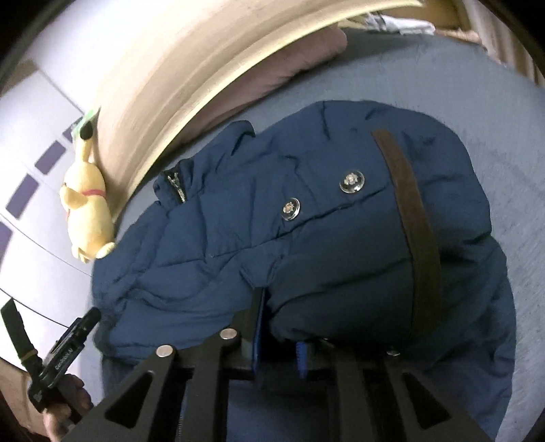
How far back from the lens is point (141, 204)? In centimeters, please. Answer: Looks like 42.0 cm.
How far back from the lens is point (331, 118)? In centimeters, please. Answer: Looks like 15.3 cm.
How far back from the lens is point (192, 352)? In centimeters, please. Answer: Looks like 7.2 cm.
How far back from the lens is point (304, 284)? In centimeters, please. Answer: Looks like 9.6 cm.
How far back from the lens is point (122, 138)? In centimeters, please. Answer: Looks like 37.3 cm.
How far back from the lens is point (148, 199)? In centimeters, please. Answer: Looks like 40.1 cm.
